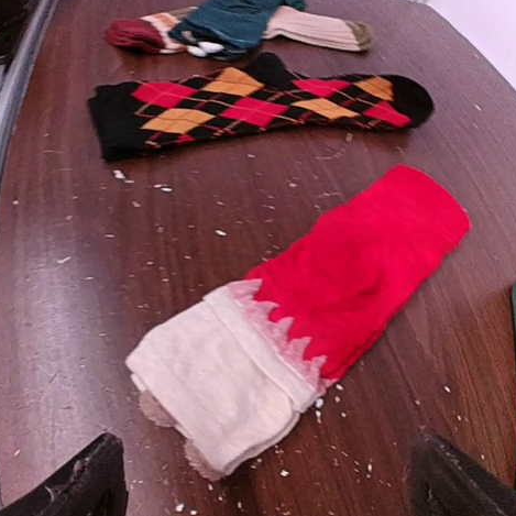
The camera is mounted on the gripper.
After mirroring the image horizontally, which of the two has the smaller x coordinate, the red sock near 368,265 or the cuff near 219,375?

the red sock

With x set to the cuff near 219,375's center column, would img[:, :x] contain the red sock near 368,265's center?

no

